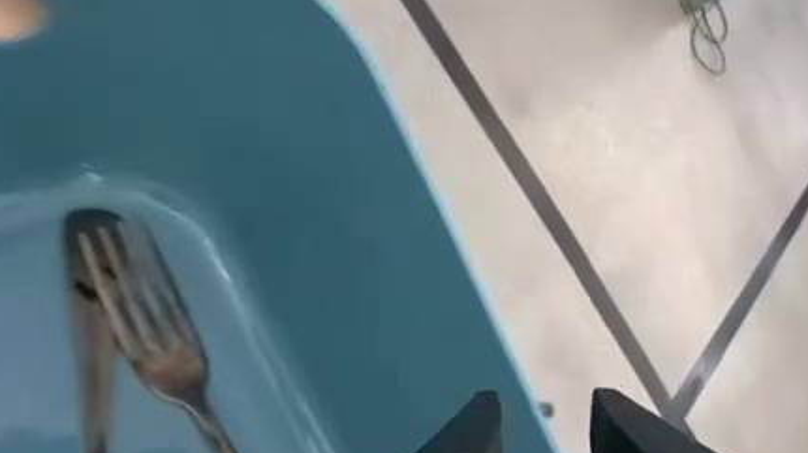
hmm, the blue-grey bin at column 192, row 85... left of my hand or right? Confirmed: left.
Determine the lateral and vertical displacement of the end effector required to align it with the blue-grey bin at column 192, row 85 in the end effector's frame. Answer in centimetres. It's 10.5 centimetres left and 5.4 centimetres up in the gripper's frame.
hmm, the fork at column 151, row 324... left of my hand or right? Confirmed: left.
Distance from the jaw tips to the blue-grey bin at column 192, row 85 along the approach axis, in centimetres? Something like 10.5 centimetres.
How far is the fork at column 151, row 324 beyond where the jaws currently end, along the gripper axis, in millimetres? Around 114 millimetres forward.
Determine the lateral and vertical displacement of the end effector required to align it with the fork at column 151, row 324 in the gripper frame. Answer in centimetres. The alignment correction needed for the fork at column 151, row 324 in the end effector's frame is 14.0 centimetres left and 3.0 centimetres down.
